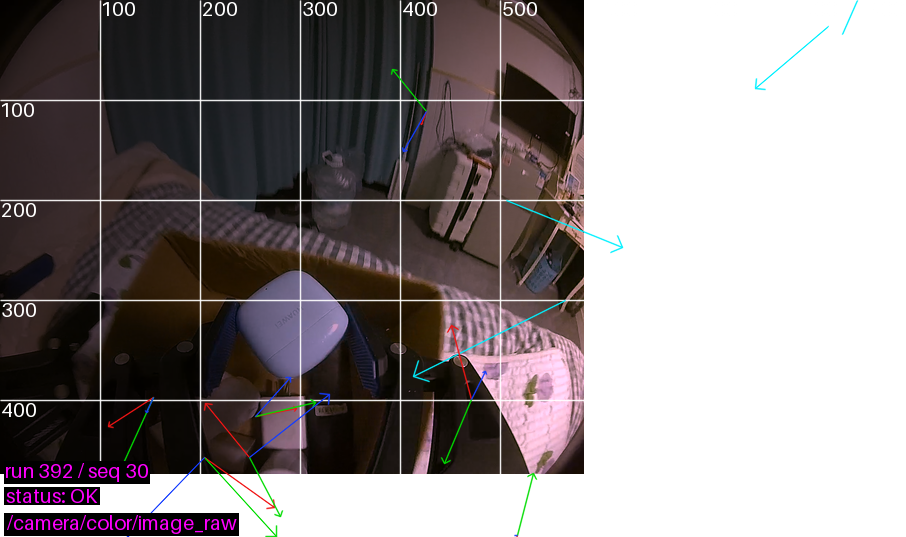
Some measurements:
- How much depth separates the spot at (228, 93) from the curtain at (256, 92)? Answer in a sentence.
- It's 149 millimetres deeper.
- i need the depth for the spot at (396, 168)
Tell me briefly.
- About 1599 millimetres.
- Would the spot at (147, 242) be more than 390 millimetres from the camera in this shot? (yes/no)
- no
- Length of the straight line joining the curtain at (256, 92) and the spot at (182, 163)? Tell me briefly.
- About 593 millimetres apart.
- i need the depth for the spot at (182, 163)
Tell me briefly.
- 928 millimetres.
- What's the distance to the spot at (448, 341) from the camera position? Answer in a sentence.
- It's 197 millimetres away.
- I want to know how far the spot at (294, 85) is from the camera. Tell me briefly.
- 1306 millimetres or so.
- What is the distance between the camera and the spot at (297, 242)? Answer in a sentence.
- The spot at (297, 242) sits about 308 millimetres away.
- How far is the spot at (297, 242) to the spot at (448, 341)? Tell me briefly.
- About 237 millimetres apart.
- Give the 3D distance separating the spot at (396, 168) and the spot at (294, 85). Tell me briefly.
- Around 1022 millimetres.
